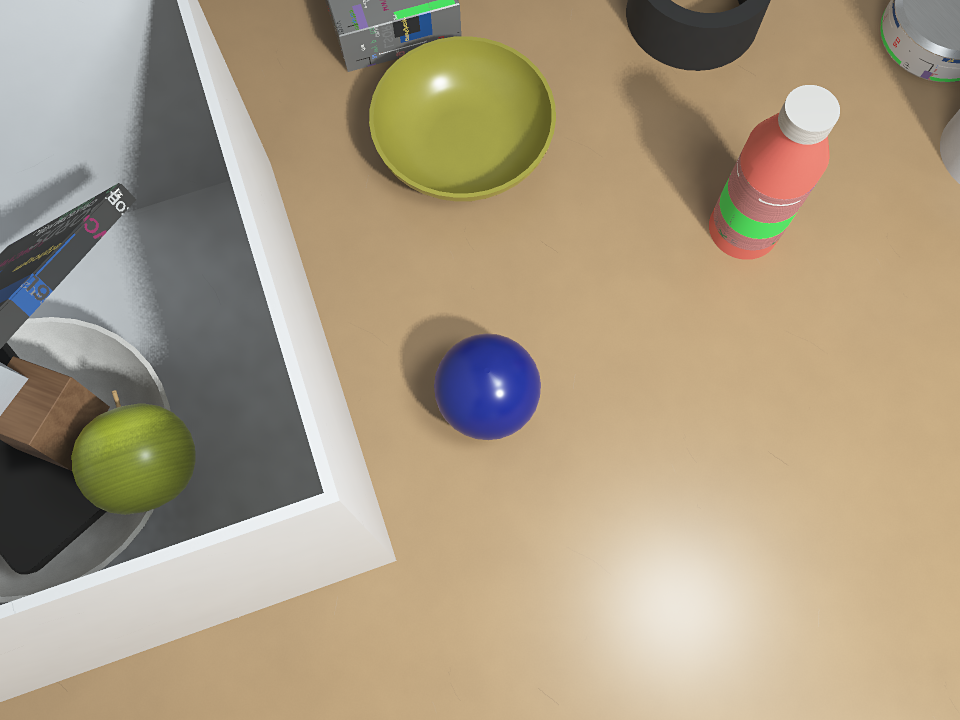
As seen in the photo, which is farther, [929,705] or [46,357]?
[46,357]

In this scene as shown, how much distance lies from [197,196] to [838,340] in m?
0.46

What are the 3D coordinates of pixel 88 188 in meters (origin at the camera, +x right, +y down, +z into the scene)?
(-0.261, -0.114, 0.604)

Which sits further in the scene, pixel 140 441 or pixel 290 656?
pixel 290 656

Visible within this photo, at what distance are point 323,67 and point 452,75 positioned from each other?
0.10 metres

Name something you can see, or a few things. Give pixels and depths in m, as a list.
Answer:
- ball (487, 386): 0.533 m
- block (48, 413): 0.488 m

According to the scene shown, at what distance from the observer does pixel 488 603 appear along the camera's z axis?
558 mm

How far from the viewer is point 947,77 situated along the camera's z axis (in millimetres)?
661

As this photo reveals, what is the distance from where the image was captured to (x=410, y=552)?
56.8 cm

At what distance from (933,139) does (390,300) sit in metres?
0.41

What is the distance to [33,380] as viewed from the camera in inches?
19.65

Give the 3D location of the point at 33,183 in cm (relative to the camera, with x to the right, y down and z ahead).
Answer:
(-28.6, -11.3, 58.1)

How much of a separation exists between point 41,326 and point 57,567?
5.83 inches

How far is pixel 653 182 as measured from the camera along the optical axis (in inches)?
25.54

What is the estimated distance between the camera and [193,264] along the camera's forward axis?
2.067 feet

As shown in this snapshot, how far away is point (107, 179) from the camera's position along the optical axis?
603mm

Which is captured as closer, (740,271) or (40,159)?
(40,159)

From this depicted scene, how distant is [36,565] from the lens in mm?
523
